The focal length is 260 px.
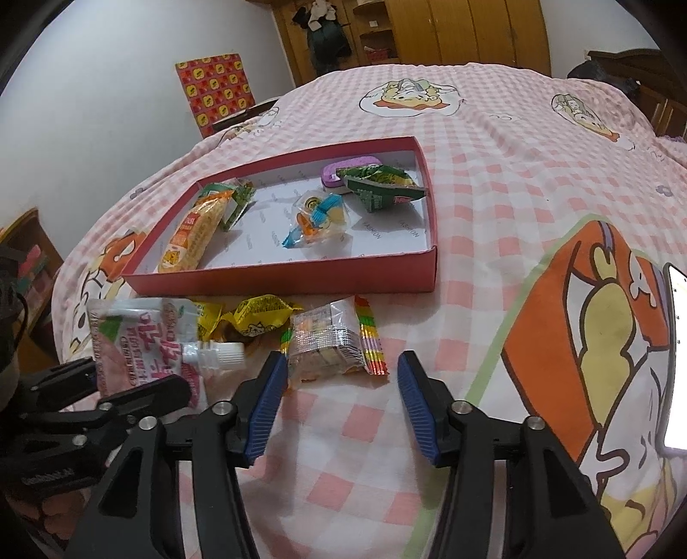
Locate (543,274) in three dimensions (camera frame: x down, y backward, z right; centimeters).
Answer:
(-0.9, -12.6, 11.9)

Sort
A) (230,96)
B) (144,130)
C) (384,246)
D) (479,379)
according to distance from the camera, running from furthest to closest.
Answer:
(230,96), (144,130), (384,246), (479,379)

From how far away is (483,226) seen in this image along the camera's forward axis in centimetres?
16.2

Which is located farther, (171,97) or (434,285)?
(171,97)

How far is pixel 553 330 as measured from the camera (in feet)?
0.347

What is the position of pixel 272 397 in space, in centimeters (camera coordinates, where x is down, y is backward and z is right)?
(4.1, -9.3, -2.7)

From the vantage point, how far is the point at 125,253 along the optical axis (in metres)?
0.270

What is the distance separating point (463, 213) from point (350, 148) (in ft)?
0.452

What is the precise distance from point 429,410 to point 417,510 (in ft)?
0.169

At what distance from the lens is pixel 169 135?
1.358m

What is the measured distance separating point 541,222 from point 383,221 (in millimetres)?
121

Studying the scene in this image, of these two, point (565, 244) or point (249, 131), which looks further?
point (249, 131)

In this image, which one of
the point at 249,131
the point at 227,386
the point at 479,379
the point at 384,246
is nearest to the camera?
the point at 479,379

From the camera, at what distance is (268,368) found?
0.331ft

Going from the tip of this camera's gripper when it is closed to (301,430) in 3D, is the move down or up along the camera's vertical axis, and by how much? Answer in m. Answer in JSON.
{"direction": "down", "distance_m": 0.031}

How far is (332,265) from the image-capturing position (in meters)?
0.134

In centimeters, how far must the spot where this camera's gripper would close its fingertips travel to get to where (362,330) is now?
1.8

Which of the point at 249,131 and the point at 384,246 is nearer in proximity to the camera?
the point at 384,246

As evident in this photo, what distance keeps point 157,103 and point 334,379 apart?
7.043 feet

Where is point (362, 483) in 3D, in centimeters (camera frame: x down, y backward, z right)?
(8.2, -9.0, 0.7)

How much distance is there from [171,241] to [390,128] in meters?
0.366

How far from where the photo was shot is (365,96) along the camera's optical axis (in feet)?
1.919

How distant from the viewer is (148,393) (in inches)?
3.72

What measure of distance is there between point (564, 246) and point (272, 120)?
0.779 meters

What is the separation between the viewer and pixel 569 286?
113 millimetres

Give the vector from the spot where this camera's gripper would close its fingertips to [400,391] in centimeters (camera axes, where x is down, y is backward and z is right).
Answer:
(1.0, 1.7, 2.5)

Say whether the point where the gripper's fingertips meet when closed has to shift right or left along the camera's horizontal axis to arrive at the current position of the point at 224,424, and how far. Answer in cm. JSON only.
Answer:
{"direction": "left", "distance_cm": 3.8}
